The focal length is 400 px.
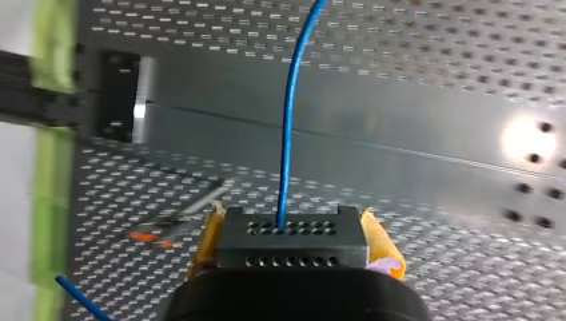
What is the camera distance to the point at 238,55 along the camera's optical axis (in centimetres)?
42.5

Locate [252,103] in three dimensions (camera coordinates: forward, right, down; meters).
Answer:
(0.432, -0.034, -0.073)

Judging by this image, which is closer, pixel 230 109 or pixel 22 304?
pixel 230 109

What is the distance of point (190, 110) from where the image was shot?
1.469ft

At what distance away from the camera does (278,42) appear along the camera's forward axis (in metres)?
0.41

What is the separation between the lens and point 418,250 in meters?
0.43

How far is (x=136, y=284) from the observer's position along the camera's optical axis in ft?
1.65

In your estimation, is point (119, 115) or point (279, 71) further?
point (119, 115)

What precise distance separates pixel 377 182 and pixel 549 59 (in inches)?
7.60

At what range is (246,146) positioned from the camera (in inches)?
17.44

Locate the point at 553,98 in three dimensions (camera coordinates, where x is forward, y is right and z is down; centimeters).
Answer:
(37.6, 25.1, -6.9)

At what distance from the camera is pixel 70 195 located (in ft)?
1.63

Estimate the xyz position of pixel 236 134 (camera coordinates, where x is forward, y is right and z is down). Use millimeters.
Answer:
(442, -53, -41)

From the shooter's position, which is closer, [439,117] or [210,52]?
[439,117]

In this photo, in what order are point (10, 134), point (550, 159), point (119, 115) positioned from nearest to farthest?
point (550, 159)
point (119, 115)
point (10, 134)

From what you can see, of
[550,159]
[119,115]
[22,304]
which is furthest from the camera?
[22,304]

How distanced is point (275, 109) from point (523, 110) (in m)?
0.24

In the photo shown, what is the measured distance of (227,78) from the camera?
432 mm

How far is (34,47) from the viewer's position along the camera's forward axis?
46.5 cm

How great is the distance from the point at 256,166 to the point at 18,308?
39.9 cm

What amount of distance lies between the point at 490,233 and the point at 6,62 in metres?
0.58

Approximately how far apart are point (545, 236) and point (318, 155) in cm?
23.9

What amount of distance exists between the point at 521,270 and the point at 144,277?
1.395ft
